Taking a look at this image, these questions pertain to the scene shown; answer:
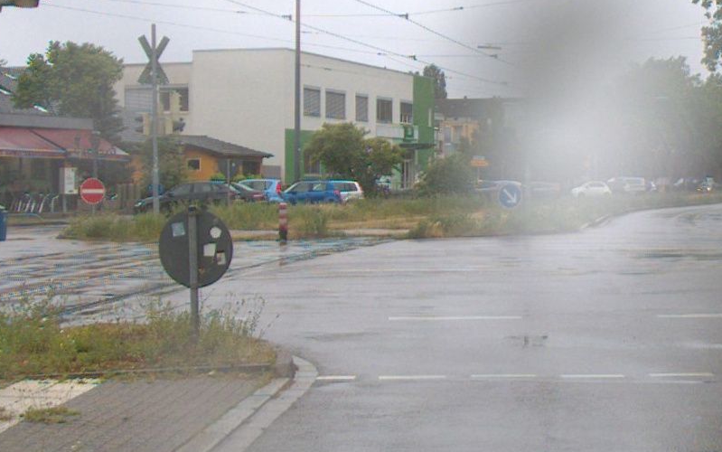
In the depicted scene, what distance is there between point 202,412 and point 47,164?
61.8 metres

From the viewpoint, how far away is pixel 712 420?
355 inches

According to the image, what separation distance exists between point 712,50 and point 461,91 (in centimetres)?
2208

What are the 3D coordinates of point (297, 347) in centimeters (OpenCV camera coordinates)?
(-55, 102, 1306)

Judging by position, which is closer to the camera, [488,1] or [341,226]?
[488,1]

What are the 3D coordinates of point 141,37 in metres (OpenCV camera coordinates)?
(-5.73, -4.74, 38.98)

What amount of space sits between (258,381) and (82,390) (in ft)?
3.98

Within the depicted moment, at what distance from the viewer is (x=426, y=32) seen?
35947 mm

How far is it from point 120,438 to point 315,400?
169cm

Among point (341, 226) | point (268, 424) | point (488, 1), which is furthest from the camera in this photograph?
point (341, 226)

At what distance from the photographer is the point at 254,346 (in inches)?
462

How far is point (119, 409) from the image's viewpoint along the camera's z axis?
369 inches

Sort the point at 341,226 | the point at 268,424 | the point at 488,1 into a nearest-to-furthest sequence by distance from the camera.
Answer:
1. the point at 268,424
2. the point at 488,1
3. the point at 341,226

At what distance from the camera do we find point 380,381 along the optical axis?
35.2 ft

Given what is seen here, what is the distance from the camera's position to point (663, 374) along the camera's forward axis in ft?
35.8

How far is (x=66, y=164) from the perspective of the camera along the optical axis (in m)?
74.9

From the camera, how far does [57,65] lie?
6933 cm

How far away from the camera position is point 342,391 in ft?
33.6

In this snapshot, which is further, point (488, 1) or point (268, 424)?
point (488, 1)

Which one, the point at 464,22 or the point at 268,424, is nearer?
the point at 268,424

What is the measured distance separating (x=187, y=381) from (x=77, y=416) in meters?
1.55

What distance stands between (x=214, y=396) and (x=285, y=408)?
56 cm

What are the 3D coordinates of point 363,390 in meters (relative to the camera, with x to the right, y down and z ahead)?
(0.02, 1.09, 10.26)
